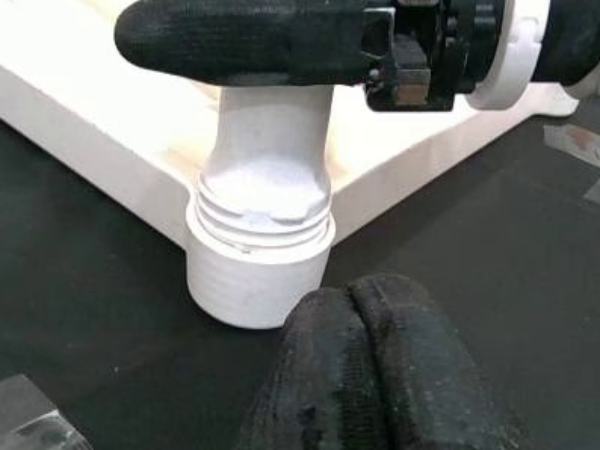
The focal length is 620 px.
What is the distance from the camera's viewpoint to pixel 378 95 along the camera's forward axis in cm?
17.6

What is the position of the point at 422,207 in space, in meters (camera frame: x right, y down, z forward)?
(0.068, -0.010, 0.338)

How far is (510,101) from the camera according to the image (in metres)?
0.183

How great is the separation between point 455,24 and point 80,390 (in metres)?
0.162

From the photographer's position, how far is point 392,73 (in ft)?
0.553

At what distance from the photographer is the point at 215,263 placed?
0.220 m

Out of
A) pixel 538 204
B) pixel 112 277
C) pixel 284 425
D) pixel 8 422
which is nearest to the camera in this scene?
pixel 284 425

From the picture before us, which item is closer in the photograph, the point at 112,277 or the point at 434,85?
the point at 434,85

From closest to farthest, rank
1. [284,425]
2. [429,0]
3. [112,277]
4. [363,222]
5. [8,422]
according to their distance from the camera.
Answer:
1. [284,425]
2. [429,0]
3. [8,422]
4. [112,277]
5. [363,222]

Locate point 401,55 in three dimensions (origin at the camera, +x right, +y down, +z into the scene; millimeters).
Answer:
(28, -46, 166)

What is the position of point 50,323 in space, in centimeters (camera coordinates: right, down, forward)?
(-9.0, 3.6, 22.4)

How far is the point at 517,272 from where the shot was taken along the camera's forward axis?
302mm

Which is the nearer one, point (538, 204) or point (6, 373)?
point (6, 373)

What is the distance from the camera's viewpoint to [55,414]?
193 mm

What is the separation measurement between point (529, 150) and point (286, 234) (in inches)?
10.91

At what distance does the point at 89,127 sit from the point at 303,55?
0.147m

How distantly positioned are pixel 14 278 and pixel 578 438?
0.727 feet

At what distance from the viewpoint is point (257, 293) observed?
0.226 meters

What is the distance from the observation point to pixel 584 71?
18.6 centimetres

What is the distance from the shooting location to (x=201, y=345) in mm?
225

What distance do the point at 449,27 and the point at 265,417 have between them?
0.131m

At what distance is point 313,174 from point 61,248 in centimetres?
11.7

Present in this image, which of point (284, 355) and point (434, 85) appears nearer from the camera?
point (284, 355)
